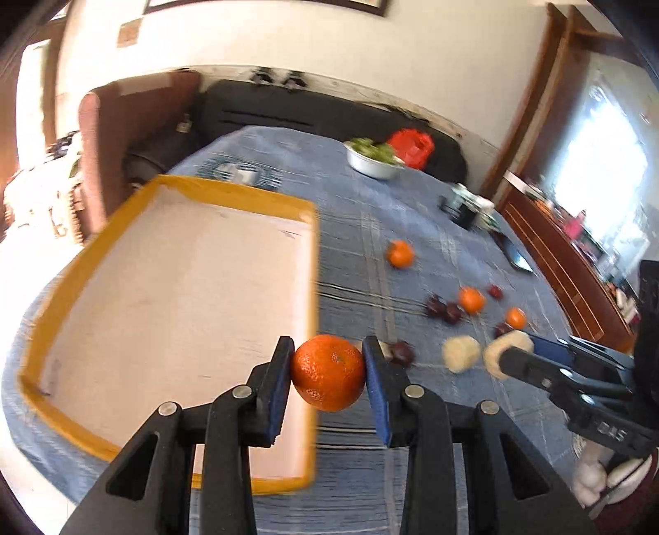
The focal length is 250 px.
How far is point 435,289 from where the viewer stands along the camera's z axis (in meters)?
0.34

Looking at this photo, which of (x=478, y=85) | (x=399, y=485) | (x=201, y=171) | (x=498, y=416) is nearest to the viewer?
(x=498, y=416)

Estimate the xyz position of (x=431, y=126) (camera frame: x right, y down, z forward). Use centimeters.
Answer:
(73.5, -107.9, 146.8)

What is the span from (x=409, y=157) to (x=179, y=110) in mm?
1425

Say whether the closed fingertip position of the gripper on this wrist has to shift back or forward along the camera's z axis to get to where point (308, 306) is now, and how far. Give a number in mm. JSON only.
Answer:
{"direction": "forward", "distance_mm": 79}

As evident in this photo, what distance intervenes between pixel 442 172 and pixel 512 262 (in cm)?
123.8

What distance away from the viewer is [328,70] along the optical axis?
1279 millimetres

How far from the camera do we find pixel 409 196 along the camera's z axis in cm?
55.8

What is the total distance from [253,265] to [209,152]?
1.165 ft

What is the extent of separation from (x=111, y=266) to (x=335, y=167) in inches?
20.03

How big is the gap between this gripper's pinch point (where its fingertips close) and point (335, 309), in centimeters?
13.3

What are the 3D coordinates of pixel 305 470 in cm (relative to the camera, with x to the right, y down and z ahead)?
(-1.3, 10.9, 11.2)

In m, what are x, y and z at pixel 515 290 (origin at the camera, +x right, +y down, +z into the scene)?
(0.355, 0.026, 0.386)

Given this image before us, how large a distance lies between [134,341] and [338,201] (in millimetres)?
367

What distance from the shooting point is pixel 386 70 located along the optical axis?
4.106 ft

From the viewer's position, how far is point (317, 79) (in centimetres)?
131.9

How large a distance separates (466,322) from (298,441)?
0.26 meters

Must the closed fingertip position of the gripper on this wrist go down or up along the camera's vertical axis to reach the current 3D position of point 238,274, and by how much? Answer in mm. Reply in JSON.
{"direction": "up", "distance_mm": 37}

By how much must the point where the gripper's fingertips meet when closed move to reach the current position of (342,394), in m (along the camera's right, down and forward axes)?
(0.006, 0.014, -0.033)

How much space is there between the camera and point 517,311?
316 mm

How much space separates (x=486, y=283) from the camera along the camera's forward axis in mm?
383

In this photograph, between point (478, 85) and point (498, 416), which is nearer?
point (498, 416)

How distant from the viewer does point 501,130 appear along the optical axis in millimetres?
1417

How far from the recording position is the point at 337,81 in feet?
4.37

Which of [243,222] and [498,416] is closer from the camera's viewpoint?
[498,416]

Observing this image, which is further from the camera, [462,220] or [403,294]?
[462,220]

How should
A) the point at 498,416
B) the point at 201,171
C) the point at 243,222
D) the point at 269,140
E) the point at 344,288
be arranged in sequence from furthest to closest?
the point at 269,140 → the point at 201,171 → the point at 243,222 → the point at 344,288 → the point at 498,416
